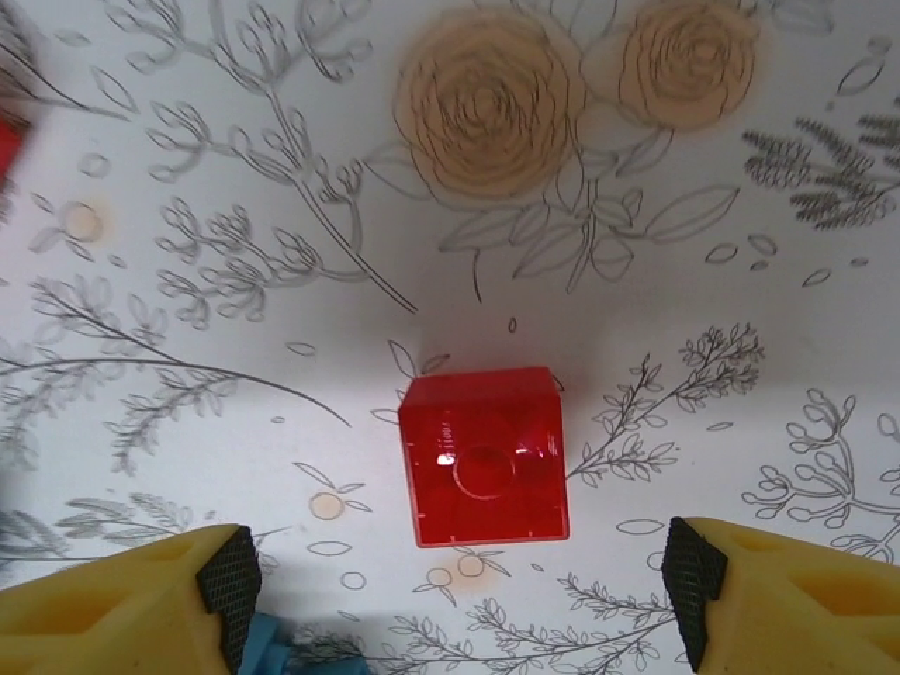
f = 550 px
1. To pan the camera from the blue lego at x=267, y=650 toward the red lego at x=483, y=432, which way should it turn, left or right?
right
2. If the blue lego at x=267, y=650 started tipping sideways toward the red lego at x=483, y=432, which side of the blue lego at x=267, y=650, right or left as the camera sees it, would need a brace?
right
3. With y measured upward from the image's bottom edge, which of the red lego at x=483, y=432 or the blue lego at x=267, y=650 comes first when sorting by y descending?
the red lego
